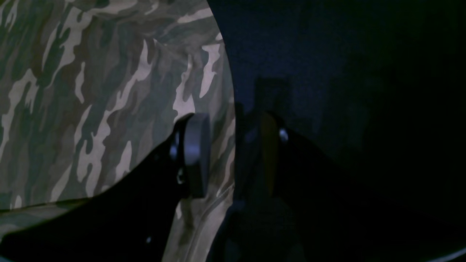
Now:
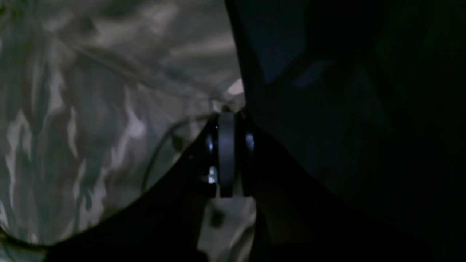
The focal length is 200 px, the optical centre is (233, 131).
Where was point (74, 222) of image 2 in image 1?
[68, 174]
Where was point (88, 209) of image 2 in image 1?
[85, 155]
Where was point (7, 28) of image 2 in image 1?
[27, 12]
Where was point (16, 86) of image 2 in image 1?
[27, 54]
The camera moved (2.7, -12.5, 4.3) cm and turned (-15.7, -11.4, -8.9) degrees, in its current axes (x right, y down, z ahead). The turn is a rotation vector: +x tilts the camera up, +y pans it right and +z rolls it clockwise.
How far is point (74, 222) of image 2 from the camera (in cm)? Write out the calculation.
Same point in image 1: (68, 174)
Lens distortion: small
With the camera's turn undone = (68, 174) rotated by (15.7, 11.4, 8.9) degrees = (127, 97)
Parallax in y = 97 − 222 = -125 px
Pixels from centre = 97 − 131 = -34 px
Depth = (focal length × move down − pixels from centre × move ahead) / parallax = (200 × (-12.5) − (-34) × 4.3) / (-125) = (-2500 − (-146.2)) / (-125) = -2353.8 / (-125) = 18.8 cm
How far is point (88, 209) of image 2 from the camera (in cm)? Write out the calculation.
Same point in image 1: (85, 155)
Lens distortion: small
With the camera's turn undone = (85, 155) rotated by (15.7, 11.4, 8.9) degrees = (140, 82)
Parallax in y = 82 − 209 = -127 px
Pixels from centre = 82 − 131 = -49 px
Depth = (focal length × move down − pixels from centre × move ahead) / parallax = (200 × (-12.5) − (-49) × 4.3) / (-127) = (-2500 − (-210.7)) / (-127) = -2289.3 / (-127) = 18.0 cm
